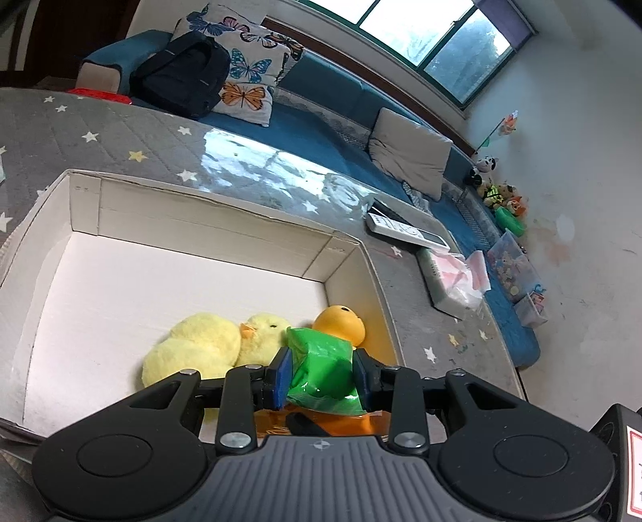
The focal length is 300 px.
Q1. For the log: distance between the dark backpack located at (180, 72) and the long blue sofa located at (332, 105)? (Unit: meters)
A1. ~0.99 meters

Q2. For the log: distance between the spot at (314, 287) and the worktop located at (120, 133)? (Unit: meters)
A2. ~0.34 meters

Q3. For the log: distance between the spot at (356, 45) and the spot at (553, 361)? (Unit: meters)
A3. ~2.69 meters

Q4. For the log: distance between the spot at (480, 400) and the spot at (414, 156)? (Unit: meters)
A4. ~1.97 meters

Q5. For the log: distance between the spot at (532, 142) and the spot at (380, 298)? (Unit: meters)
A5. ~2.47 meters

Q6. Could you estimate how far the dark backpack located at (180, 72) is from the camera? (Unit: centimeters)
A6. ~85 centimeters

